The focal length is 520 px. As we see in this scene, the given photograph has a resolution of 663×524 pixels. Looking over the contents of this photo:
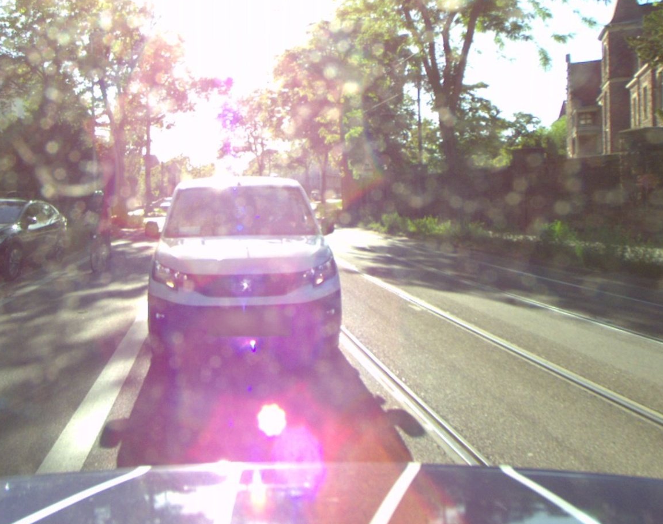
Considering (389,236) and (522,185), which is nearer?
(522,185)

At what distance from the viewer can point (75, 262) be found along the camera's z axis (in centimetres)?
1326

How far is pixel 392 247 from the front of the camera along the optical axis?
1676cm

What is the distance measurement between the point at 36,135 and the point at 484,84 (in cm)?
3471

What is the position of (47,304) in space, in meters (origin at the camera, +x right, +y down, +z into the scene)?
(-4.71, 0.72, 8.09)

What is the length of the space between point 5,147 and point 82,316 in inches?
869

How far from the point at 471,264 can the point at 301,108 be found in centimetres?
3245

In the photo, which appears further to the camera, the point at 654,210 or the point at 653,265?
the point at 654,210

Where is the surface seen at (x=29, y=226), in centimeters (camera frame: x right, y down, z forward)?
(-634, -70, 1000)

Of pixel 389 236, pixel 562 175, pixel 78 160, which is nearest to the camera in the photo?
pixel 562 175

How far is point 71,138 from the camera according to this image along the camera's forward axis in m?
27.4

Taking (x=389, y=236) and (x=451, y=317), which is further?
(x=389, y=236)

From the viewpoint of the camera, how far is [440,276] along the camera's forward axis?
36.9ft

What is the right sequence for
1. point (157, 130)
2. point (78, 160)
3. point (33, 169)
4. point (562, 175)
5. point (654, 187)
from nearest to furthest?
point (654, 187)
point (562, 175)
point (33, 169)
point (78, 160)
point (157, 130)

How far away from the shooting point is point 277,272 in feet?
14.8

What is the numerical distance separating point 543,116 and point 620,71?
65.5ft

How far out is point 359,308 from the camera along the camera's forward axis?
7913mm

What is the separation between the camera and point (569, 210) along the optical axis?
16.8m

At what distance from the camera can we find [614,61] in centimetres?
5958

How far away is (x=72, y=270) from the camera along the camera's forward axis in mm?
11853

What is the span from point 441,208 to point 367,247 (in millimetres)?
9768

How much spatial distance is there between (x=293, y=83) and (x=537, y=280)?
18.7 metres

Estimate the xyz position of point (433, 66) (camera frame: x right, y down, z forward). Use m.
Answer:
(2.79, -5.65, 15.29)
